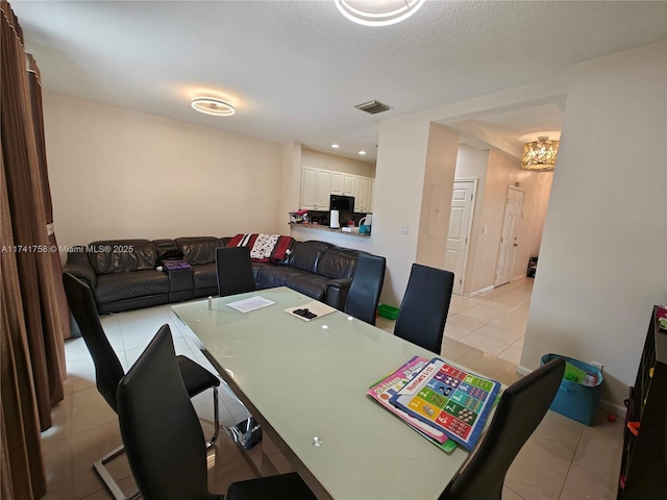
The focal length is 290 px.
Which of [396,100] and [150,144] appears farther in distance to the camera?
[150,144]

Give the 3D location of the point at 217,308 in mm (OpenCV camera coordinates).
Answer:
(-850, 431, 2088)

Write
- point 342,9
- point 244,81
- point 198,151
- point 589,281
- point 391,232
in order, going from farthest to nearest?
point 198,151 > point 391,232 > point 244,81 > point 589,281 > point 342,9

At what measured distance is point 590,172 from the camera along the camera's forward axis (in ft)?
7.23

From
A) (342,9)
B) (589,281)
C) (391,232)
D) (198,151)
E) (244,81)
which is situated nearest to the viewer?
(342,9)

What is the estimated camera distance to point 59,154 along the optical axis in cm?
364

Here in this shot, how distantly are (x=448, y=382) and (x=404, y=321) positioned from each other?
2.68ft

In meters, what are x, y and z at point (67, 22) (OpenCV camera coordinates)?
(-1.91, -1.63, 2.05)

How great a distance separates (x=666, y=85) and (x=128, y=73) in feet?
14.4

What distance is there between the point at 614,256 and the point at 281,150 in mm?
5219

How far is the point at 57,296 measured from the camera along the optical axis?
262cm

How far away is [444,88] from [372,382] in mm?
2769

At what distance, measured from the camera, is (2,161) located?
1327 mm

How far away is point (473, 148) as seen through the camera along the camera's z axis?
470 cm

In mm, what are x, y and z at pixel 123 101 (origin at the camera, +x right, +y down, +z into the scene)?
(-2731, -1931, 3711)

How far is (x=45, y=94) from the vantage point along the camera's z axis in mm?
3459

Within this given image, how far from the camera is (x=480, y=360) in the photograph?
112 inches

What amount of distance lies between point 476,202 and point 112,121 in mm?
5592

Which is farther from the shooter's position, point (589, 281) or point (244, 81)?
point (244, 81)

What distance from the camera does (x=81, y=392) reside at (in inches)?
84.1

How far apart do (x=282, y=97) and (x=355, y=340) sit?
2826 millimetres

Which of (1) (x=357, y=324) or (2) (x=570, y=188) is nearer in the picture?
(1) (x=357, y=324)

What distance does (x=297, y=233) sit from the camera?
559 centimetres
